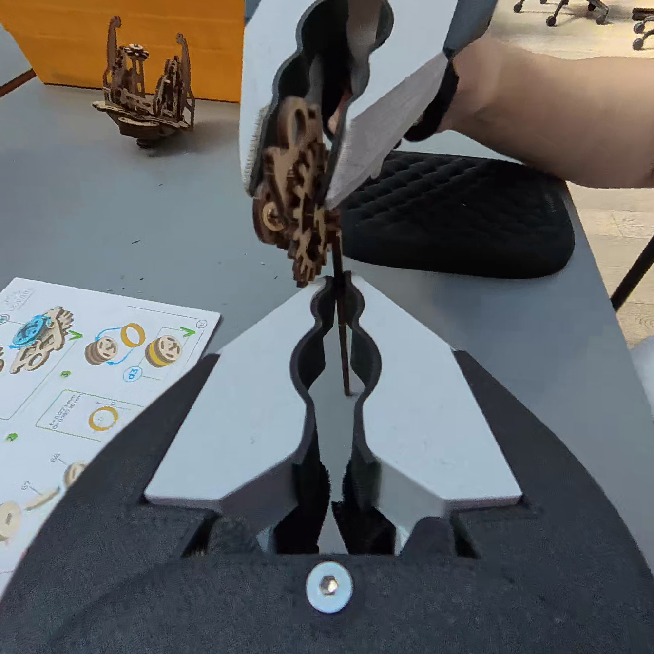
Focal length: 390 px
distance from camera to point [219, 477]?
6.9cm
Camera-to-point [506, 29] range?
279.2cm
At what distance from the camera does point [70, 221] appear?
29.9cm
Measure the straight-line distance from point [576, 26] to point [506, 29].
56.9cm
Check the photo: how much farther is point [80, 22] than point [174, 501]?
31.7cm
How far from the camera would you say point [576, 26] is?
283.1cm
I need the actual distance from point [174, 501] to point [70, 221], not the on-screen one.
30.6cm
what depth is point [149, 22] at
36.9cm
